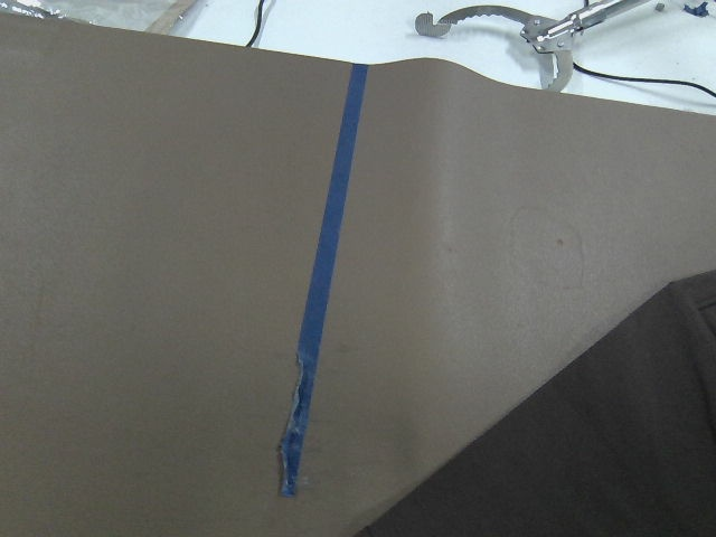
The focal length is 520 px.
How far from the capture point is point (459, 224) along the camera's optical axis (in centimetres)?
27.7

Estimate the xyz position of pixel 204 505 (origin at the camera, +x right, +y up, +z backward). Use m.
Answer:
(-0.060, -0.091, -0.202)

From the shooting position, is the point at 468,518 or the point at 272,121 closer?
the point at 468,518

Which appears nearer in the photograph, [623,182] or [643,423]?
[643,423]

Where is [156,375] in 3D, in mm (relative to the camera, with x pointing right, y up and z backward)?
(-88, -45, -226)

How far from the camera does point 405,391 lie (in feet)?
0.76

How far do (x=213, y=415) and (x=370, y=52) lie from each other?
0.39 m

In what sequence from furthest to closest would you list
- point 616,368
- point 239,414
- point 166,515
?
point 616,368 > point 239,414 > point 166,515

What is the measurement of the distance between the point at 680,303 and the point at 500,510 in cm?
14.3

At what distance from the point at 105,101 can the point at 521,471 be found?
0.29 metres

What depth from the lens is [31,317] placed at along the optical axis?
0.23 metres

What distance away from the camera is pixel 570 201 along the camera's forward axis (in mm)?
290

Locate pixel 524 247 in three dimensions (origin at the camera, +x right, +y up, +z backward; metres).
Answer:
(0.087, 0.012, -0.273)

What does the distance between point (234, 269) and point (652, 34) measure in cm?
52.7

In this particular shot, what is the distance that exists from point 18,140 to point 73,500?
0.641ft

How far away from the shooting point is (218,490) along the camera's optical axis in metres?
0.20

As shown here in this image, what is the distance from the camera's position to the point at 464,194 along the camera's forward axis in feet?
0.94

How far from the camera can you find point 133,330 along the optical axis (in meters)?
0.23

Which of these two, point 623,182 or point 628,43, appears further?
point 628,43

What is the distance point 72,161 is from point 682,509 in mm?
335

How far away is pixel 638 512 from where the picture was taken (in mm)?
213

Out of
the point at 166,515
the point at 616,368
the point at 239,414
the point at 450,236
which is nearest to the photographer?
the point at 166,515

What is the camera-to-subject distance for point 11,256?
0.25 metres
